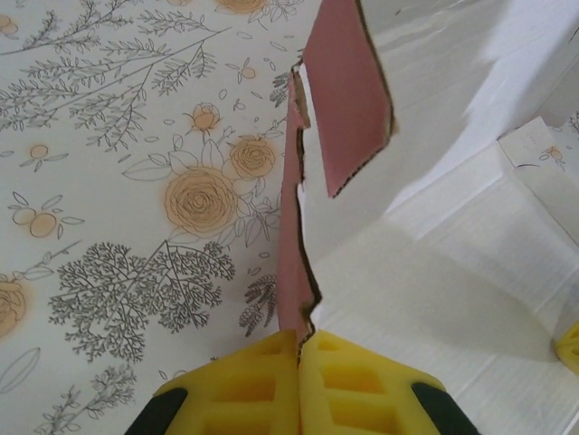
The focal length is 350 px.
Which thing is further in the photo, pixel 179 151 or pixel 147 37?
pixel 147 37

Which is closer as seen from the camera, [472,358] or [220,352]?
[220,352]

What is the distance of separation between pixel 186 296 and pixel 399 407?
138 mm

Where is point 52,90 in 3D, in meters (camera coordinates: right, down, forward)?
(-0.139, -0.074, 0.201)

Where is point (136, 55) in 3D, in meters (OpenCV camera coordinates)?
(-0.099, -0.103, 0.222)

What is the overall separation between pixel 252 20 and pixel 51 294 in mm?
219

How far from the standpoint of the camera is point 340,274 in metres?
0.198

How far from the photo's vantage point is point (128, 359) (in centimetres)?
16.1

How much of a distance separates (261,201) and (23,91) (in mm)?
147

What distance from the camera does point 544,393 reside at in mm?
198

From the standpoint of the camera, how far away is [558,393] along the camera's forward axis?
200 millimetres

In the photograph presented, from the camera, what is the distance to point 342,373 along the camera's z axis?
0.235 feet

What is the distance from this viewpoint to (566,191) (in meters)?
0.260

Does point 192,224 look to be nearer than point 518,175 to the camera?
Yes

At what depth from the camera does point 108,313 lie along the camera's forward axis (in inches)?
6.53

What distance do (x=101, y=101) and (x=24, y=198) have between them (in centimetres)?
6.9

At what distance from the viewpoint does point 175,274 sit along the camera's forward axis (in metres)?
0.179

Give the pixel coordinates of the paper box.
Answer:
(343,101)
